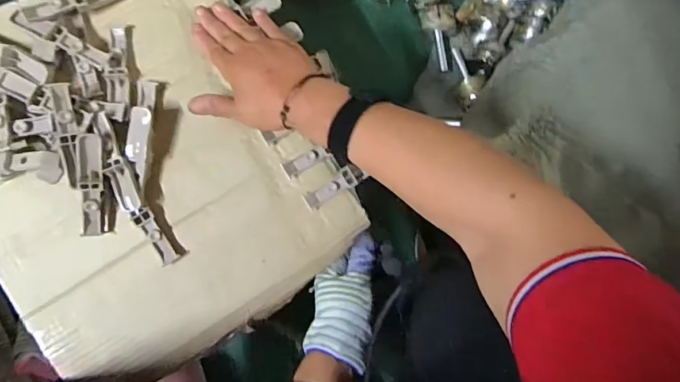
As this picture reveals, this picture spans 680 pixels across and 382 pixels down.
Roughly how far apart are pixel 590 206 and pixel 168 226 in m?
0.60

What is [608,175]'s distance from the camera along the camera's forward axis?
2.215 feet

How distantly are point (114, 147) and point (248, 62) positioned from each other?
15.6 cm

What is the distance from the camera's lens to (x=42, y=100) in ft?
1.38

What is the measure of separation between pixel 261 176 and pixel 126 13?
8.80 inches

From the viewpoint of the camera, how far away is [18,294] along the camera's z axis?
432 mm

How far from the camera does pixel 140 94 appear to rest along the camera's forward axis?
452 mm

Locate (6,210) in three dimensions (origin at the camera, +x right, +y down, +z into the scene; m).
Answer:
(-0.332, 0.019, 0.438)

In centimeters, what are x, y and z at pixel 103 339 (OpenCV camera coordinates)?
(-23.5, 14.7, 44.0)

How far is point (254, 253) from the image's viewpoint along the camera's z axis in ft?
1.52

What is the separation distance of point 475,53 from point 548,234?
59.0 centimetres

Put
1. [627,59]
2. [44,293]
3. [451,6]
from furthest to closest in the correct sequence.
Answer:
[451,6]
[627,59]
[44,293]

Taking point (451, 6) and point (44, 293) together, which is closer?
point (44, 293)

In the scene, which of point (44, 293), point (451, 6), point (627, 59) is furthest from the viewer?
point (451, 6)

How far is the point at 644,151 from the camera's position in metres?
0.66

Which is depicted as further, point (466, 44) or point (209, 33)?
point (466, 44)

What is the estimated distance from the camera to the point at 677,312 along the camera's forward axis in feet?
0.79

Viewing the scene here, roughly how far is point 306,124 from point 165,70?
18.8 cm

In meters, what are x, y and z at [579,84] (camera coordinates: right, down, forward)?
(0.347, -0.154, 0.649)

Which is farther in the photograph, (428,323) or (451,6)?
(451,6)

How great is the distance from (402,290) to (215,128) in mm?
264

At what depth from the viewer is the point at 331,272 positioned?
1.564ft

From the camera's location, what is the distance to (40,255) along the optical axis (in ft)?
1.44
